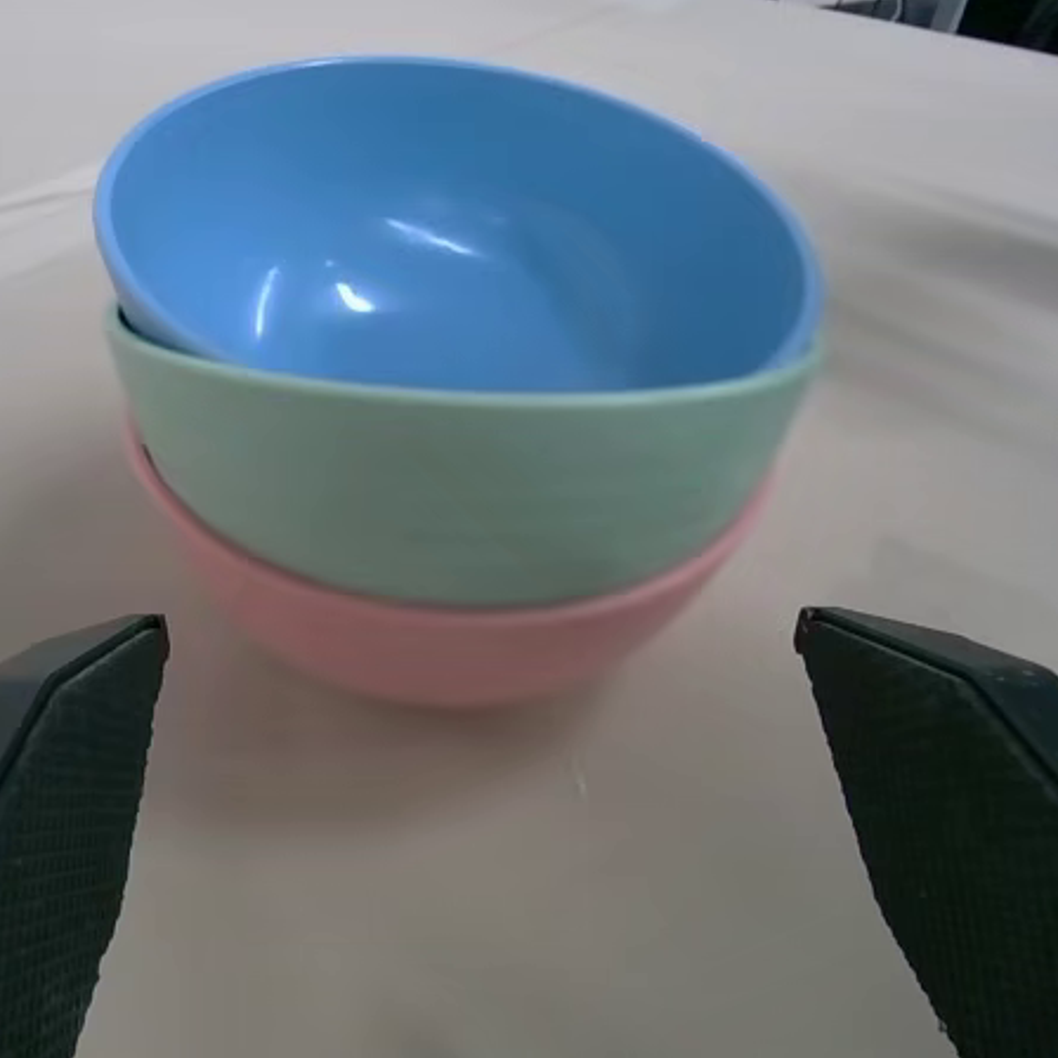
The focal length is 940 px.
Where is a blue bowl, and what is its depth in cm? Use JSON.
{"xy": [464, 284], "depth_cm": 23.1}
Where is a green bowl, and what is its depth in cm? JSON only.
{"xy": [471, 499], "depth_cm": 12.9}
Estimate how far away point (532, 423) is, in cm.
12.2
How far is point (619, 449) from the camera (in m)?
0.128
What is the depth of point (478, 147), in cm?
22.1
